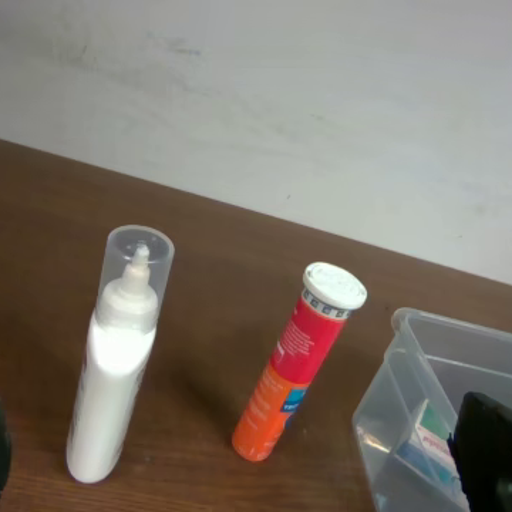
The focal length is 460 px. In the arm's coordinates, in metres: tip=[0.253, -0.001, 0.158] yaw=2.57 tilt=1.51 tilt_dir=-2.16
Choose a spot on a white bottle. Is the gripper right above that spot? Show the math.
White bottle: at (141, 249)
Spot straight below the gripper: below the image
Offset right in the image ~ -0.032 m
Offset up in the image ~ 0.109 m
Image right, in the arm's axes = (cos(yaw), sin(yaw)) = (cos(2.57), sin(2.57)) = (-0.841, 0.541)
Image up, in the arm's axes = (-sin(yaw), cos(yaw)) = (-0.541, -0.841)
Move = offset right * image right + offset up * image up = -0.032 * (-0.841, 0.541) + 0.109 * (-0.541, -0.841) = (-0.032, -0.109) m
New position = tip + move = (0.253, -0.001) + (-0.032, -0.109) = (0.221, -0.110) m
Length of the move = sqrt((-0.032)**2 + (-0.109)**2) = 0.114 m
Lined up (within 0.02 m)? 0.114 >= 0.02, so no
